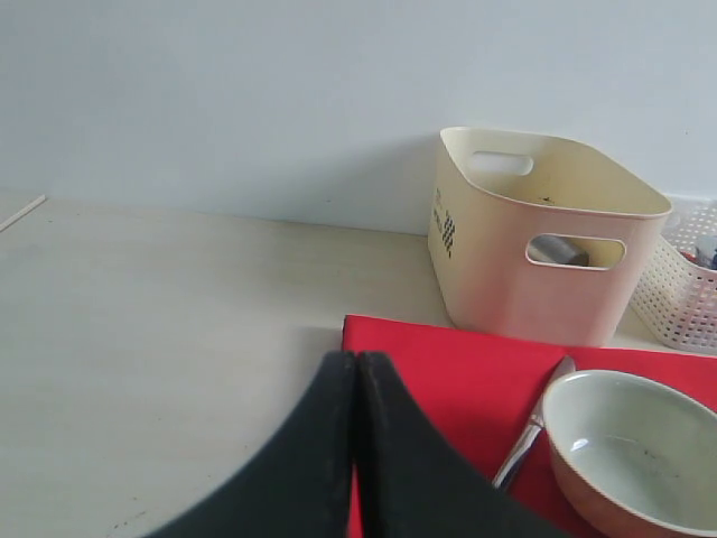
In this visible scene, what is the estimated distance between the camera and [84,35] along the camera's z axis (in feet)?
1.968

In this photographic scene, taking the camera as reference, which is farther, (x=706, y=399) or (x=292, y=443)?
(x=706, y=399)

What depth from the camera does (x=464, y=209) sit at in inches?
19.65

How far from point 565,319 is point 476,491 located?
0.452 metres

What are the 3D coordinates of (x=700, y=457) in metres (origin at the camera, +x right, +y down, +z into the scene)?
(0.213, 0.132, 0.345)

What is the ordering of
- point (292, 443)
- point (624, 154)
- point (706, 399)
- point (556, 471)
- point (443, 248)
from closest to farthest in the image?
point (292, 443), point (556, 471), point (706, 399), point (443, 248), point (624, 154)

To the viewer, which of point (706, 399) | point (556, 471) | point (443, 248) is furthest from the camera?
point (443, 248)

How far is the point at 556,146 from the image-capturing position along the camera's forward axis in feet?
2.133

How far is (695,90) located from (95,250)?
0.676 metres

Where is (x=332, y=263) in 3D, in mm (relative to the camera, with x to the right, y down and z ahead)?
(-27, 22, 610)

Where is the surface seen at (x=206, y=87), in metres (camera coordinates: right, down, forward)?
(-0.168, -0.176, 0.624)

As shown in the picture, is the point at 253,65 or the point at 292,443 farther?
the point at 253,65

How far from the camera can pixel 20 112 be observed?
637 mm

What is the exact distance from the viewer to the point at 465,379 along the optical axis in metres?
0.433

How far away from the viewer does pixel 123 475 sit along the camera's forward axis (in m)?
0.342

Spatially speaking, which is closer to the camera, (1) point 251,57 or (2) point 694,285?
(2) point 694,285

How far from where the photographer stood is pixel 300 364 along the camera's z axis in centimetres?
44.8

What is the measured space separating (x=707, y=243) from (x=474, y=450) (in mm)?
426

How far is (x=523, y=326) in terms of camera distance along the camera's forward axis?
1.601 feet

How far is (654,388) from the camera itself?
0.371 meters

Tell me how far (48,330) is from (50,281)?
7.7 cm

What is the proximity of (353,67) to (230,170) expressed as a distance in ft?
0.627

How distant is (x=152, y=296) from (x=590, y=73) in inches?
20.39
